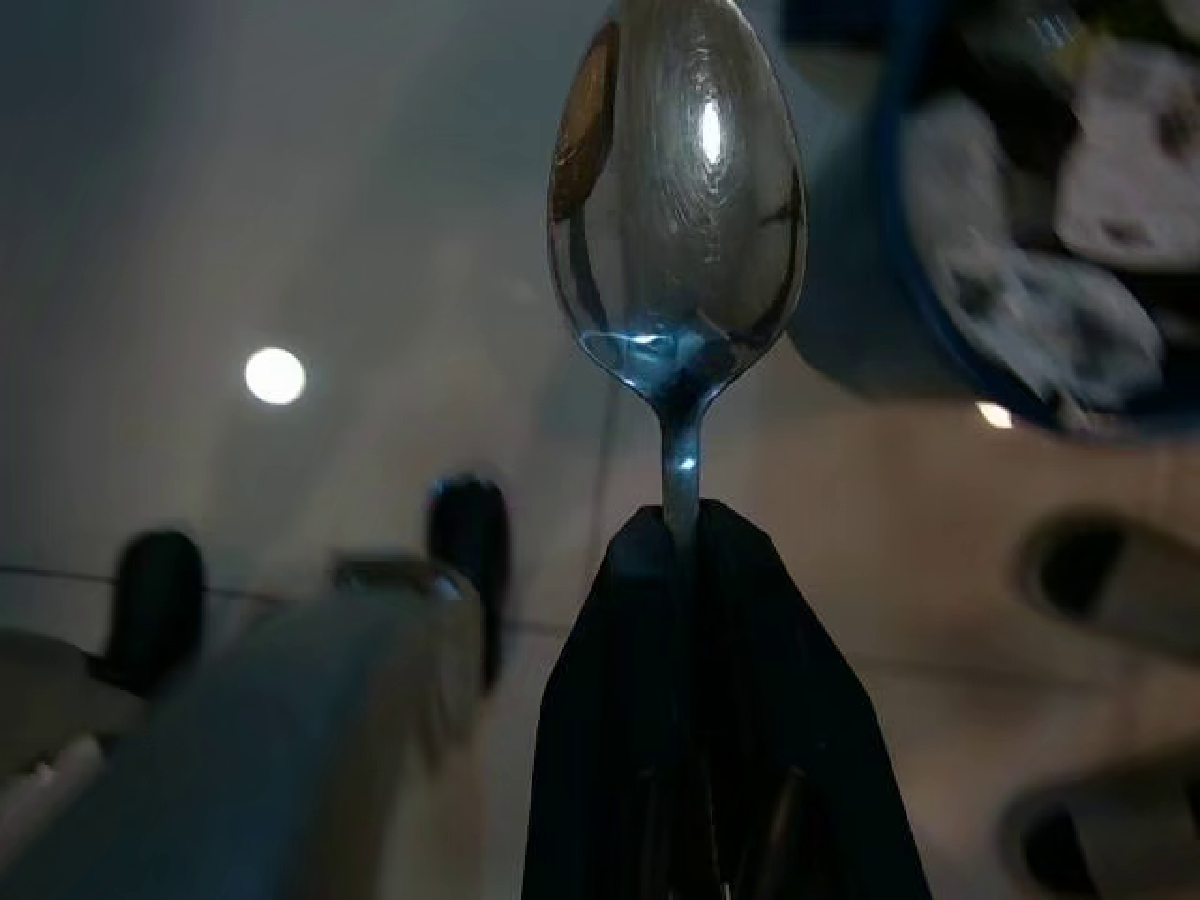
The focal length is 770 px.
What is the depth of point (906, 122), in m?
0.400
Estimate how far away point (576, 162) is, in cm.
11.9
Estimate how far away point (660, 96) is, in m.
0.113
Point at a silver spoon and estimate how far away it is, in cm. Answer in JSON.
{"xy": [679, 197], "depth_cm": 11.5}
